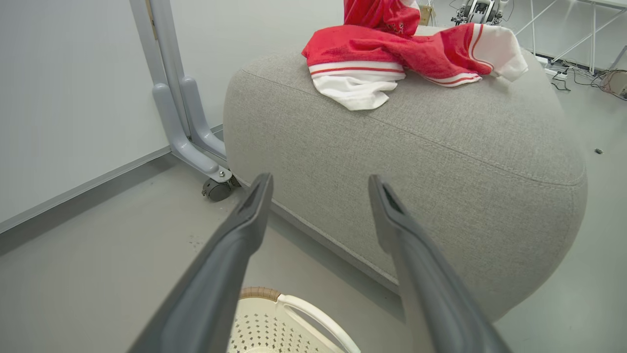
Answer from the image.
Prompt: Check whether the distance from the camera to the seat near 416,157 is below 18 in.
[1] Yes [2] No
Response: [1]

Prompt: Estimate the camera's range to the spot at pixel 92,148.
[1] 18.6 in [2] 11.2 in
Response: [1]

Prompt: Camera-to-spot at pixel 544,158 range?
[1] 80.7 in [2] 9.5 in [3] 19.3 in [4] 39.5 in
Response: [2]

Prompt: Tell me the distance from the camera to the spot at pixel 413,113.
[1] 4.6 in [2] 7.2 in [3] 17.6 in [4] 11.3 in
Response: [4]

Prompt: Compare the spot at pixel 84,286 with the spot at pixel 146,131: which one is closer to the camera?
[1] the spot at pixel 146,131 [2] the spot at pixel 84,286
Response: [2]

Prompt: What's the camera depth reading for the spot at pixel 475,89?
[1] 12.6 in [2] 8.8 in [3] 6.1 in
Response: [1]

